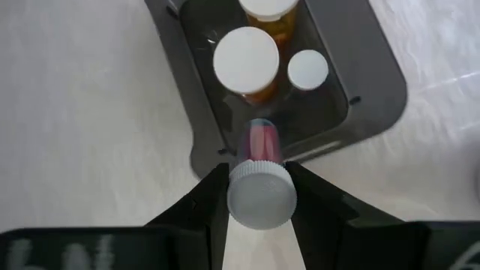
What lateral correction lines the TCP up with the pink bottle at (260, 190)?
Left 0.1 inches.
